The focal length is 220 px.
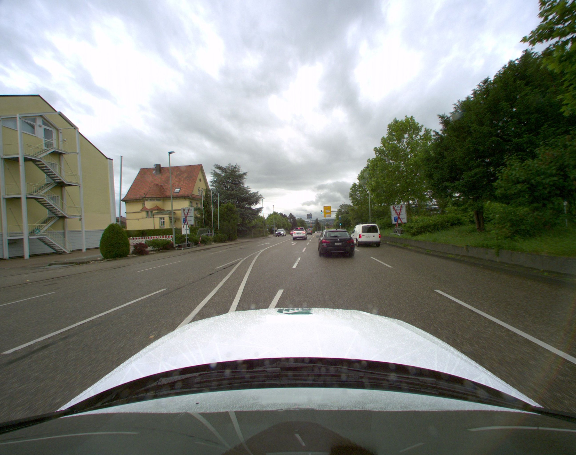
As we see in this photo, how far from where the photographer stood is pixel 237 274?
23.9 feet

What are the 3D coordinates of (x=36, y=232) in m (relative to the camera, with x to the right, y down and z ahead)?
(-22.22, 0.52, 18.76)

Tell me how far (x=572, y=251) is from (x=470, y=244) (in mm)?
3715

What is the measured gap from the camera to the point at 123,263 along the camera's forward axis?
41.5 feet

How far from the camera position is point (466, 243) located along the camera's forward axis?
9803 mm

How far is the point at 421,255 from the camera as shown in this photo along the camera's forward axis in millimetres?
11371

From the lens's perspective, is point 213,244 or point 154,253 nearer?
point 154,253

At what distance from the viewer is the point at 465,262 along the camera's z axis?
8.88 m

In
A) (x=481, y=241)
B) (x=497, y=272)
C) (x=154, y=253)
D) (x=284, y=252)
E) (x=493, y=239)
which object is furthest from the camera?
(x=154, y=253)

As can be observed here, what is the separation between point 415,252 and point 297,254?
683cm

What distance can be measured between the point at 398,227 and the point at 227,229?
73.1ft

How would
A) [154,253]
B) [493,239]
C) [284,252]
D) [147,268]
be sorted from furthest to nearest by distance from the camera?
[154,253], [284,252], [147,268], [493,239]

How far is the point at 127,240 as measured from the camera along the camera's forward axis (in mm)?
14793

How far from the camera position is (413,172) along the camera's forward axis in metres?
21.0

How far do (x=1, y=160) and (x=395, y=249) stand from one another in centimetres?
3124

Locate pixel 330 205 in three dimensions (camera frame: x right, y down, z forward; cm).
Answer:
(1046, -546, 5862)

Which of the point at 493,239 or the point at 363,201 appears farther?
the point at 363,201

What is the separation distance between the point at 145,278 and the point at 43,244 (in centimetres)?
2169

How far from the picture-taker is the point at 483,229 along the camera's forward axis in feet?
38.2

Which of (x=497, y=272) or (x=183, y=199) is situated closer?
(x=497, y=272)

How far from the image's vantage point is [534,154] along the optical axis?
7.01 metres

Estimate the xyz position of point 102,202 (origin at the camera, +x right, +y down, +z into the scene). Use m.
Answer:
(-22.72, -2.77, 25.78)

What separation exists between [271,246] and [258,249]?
2107 mm
